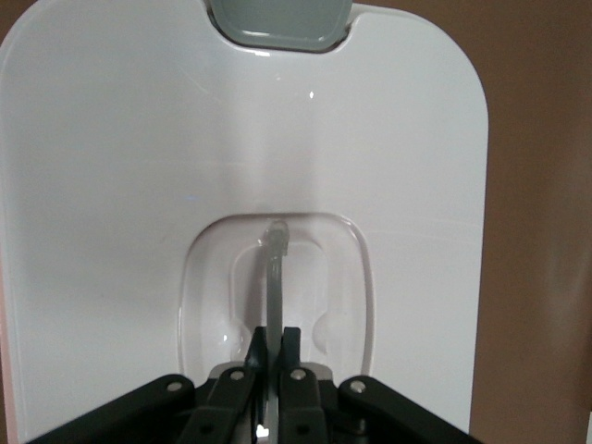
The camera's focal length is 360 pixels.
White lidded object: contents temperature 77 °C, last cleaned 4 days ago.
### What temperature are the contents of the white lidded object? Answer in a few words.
77 °C

### From this vantage point, how far off is the white lid seen at (x=121, y=185)?
6.1 in

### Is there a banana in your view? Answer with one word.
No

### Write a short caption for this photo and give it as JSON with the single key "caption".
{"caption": "A black gripper over a glossy white lid with a grey tab, on a brown surface"}

### In terms of distance to the camera, which is greater: point (x=414, y=42) or point (x=47, y=170)?
point (x=414, y=42)

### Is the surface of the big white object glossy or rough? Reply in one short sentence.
Its surface is smooth and glossy, with light reflecting off it.

